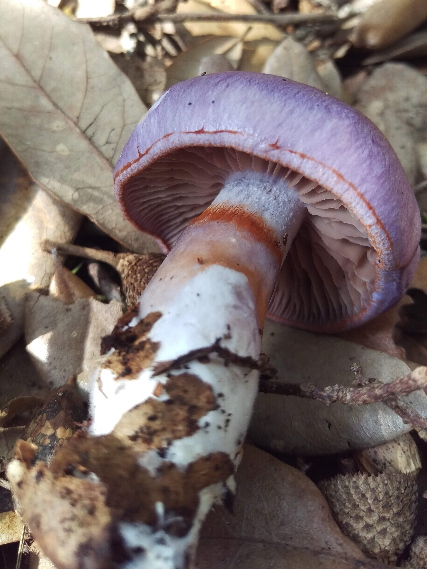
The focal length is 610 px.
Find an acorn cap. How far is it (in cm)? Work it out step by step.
Position in the image: (374, 511)
Endpoints: (330, 479), (411, 537)
Size in the image = √((411 - 330)² + (537 - 479)²) = 100 px
Real size ≈ 1.6 cm
Distance = focal length · real size / size in the image = 610 · 1.6 / 100 = 9.8 cm
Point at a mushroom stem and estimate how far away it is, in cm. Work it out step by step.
Position in the image: (181, 325)
Endpoints: (135, 561), (252, 174)
Size in the image = √((252 - 135)² + (561 - 174)²) = 404 px
Real size ≈ 5.8 cm
Distance = focal length · real size / size in the image = 610 · 5.8 / 404 = 8.8 cm
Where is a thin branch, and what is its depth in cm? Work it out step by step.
Position in the image: (207, 16)
Endpoints: (80, 18), (337, 18)
Size in the image = 337 - 80 = 257 px
Real size ≈ 6.1 cm
Distance = focal length · real size / size in the image = 610 · 6.1 / 257 = 14.5 cm
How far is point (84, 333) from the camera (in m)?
0.108
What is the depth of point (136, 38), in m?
0.143
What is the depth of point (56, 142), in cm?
11.6
